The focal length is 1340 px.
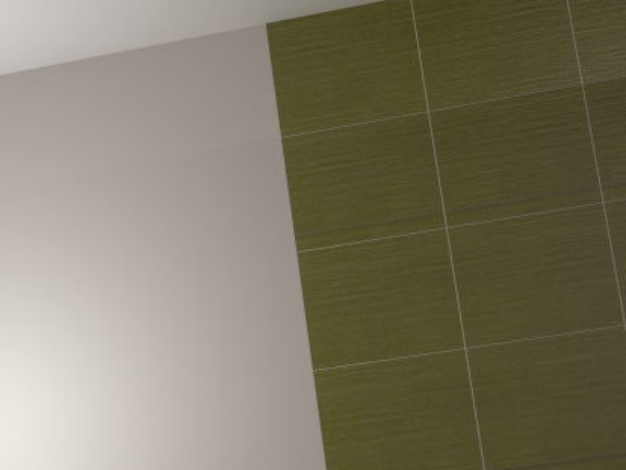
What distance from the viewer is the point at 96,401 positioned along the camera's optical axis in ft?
15.3

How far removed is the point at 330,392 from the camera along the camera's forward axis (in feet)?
14.9

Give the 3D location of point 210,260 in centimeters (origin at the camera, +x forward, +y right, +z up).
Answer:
(469, -36, -9)

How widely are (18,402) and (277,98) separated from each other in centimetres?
142

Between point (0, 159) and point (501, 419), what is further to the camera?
point (0, 159)

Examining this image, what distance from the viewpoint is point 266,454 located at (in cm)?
454

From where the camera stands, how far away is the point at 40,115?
4883 mm

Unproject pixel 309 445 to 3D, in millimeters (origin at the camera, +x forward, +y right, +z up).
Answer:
(4522, -13, -712)

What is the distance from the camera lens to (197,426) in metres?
4.59

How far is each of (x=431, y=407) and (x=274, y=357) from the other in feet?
1.84

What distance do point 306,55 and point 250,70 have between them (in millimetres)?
206

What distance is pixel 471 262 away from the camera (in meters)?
4.55

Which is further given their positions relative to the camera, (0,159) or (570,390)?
(0,159)

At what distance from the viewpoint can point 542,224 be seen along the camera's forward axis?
4.54 m

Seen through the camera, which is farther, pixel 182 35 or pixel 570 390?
pixel 182 35

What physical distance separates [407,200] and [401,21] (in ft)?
2.09

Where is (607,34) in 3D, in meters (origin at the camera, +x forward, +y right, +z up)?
(4.63, 0.99, 0.68)

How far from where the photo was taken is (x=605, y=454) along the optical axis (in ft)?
14.4

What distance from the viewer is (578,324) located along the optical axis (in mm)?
4468

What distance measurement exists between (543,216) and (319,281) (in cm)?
78

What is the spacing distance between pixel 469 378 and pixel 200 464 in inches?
37.8
